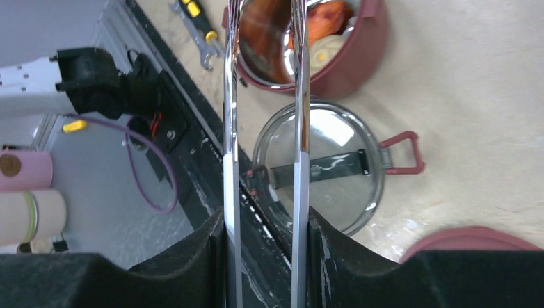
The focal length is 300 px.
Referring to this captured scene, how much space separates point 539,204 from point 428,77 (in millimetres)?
139

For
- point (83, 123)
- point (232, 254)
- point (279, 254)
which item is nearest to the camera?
point (232, 254)

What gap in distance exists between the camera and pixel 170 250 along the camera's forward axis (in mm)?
80

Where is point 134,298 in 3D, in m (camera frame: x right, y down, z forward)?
(-0.018, 0.018, 0.038)

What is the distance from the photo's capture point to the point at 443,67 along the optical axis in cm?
27.9

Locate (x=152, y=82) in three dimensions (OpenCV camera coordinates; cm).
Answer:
(-20.5, -12.3, 51.4)

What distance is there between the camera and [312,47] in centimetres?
32.3

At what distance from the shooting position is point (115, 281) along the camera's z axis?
0.111 ft

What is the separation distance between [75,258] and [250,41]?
1.031 feet

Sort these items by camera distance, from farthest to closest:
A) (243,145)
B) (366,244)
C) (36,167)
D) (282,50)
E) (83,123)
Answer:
(36,167)
(83,123)
(243,145)
(282,50)
(366,244)

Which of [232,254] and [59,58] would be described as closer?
[232,254]

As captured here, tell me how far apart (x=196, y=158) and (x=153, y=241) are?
0.592 feet

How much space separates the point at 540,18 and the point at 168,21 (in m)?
0.503

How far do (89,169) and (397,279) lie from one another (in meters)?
0.760

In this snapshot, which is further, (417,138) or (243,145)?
(243,145)

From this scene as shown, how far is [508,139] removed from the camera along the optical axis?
25.0 cm

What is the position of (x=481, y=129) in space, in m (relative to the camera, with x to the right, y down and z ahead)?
(0.183, -0.021, 0.261)

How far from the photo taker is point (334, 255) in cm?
7.8

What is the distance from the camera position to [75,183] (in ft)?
2.319

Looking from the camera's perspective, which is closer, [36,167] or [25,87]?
[25,87]

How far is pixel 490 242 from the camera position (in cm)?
25.0

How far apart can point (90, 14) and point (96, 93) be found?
0.358 metres

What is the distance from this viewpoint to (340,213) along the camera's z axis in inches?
13.15
